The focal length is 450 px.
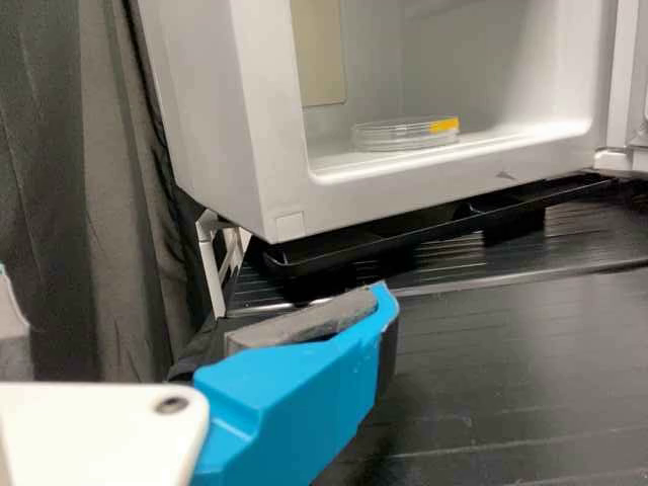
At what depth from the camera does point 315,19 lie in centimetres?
56.6

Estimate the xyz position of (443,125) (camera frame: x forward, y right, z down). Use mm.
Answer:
(407, 110, -102)

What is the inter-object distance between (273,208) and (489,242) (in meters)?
0.183

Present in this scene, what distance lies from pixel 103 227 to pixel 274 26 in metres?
0.624

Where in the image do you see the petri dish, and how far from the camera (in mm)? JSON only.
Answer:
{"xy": [406, 133], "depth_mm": 405}

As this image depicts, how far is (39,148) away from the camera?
706 mm

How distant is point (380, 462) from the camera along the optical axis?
0.557 ft

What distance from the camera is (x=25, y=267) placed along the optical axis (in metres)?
0.713

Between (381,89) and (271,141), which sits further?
(381,89)

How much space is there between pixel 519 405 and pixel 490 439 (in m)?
0.025

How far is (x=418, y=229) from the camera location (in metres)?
0.347

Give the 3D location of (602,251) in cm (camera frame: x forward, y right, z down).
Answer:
(32.3, 19.9, 0.8)

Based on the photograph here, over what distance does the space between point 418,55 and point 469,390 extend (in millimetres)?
508

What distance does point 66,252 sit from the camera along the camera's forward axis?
74.4 cm

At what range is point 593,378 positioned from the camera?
0.200 m

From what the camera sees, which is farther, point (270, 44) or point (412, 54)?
point (412, 54)

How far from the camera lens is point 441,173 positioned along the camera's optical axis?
0.339 m
